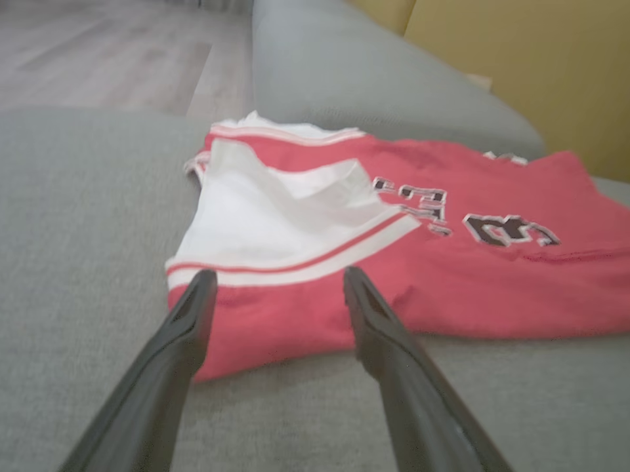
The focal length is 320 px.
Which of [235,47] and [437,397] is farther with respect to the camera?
[235,47]

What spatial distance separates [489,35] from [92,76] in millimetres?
1470

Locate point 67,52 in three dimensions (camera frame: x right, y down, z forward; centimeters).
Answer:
(-119.2, -89.8, 142.1)

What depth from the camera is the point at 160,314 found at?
0.147 metres

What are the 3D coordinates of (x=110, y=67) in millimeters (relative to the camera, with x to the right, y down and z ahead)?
(-927, -772, 1373)

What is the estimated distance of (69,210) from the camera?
185 mm

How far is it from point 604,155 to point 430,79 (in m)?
0.370

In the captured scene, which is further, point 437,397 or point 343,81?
point 343,81

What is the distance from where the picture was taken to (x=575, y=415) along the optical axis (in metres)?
0.164

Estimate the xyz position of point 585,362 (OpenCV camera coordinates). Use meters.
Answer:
(0.152, 0.071, 0.189)

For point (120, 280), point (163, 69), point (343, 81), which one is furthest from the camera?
point (163, 69)

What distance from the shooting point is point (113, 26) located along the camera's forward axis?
1900 mm

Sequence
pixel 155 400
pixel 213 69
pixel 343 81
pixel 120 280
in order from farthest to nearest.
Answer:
1. pixel 213 69
2. pixel 343 81
3. pixel 120 280
4. pixel 155 400

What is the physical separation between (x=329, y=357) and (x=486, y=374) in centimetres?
8.2

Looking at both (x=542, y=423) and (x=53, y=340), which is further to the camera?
(x=542, y=423)

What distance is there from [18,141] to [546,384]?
404 millimetres

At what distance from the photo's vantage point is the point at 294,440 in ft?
0.408

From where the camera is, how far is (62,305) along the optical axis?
0.138 meters

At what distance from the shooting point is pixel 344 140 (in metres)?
0.323

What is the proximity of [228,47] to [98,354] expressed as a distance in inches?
91.85

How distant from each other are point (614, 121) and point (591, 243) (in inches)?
22.19

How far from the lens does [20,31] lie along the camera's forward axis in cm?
152.4

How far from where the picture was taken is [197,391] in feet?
0.417
